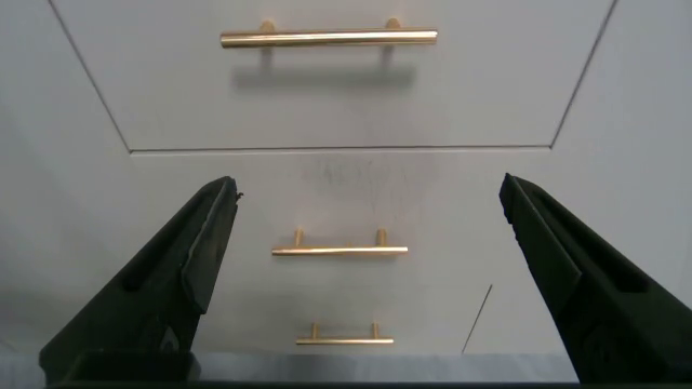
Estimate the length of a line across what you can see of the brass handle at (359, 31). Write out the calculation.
True span ~ 15.4 cm
Edge pixels: (220, 35), (436, 30)
Span in the image = sqrt((436 - 220)**2 + (35 - 30)**2) = 216 px
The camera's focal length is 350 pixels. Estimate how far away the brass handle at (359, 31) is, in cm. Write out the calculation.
Distance from the camera = focal length * true span / span in the image = 350 * 15.4 / 216 = 25.0 cm
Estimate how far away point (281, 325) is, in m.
0.633
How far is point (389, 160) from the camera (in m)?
0.374
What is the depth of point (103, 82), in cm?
30.1
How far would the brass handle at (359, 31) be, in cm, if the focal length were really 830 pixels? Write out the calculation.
Distance from the camera = focal length * true span / span in the image = 830 * 15.4 / 216 = 59.2 cm
